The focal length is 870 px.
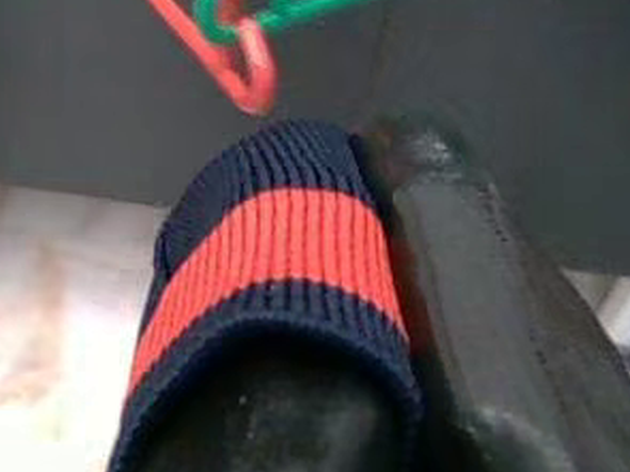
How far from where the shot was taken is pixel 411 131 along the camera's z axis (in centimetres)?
8.0

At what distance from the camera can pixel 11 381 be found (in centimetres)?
97.7

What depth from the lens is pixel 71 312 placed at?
3.453 feet

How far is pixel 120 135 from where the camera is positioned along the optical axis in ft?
2.762

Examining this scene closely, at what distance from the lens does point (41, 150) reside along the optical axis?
0.863 metres

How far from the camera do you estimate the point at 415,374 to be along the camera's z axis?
6.6 centimetres

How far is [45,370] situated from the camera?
99.2 cm

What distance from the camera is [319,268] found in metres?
0.062

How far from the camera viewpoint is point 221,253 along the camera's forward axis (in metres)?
0.064
